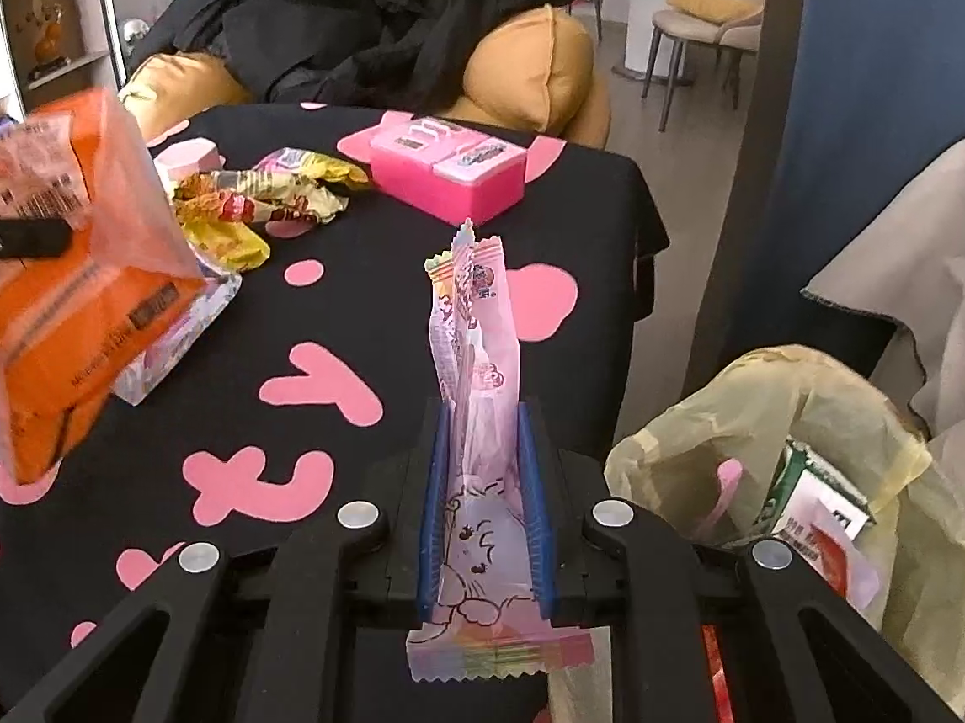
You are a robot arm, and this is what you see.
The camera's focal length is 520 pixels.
Longest side of the pink box at 453,173 — how long?
128mm
Along the viewing direction, how far away is the pink box at 453,173?
369mm
If I'm looking through this camera, how far away is the orange bag?
174mm
